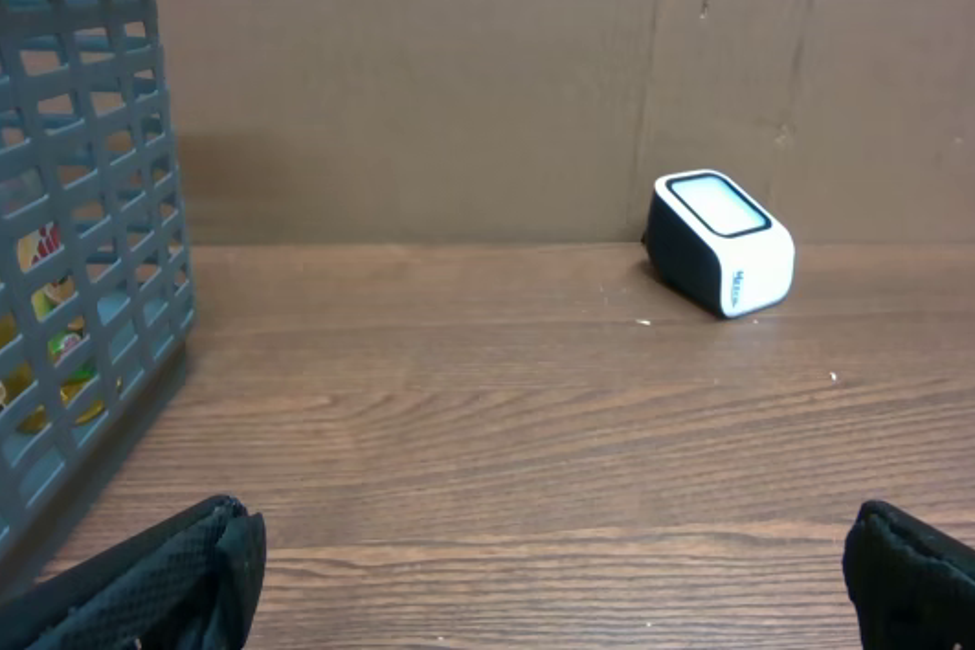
> Should someone behind the camera, looking the same way, grab the scanner with their right or left hand to avoid reaching across their body?
right
> In the picture, is moving to the scanner from the centre a move towards or away from the right edge?
towards
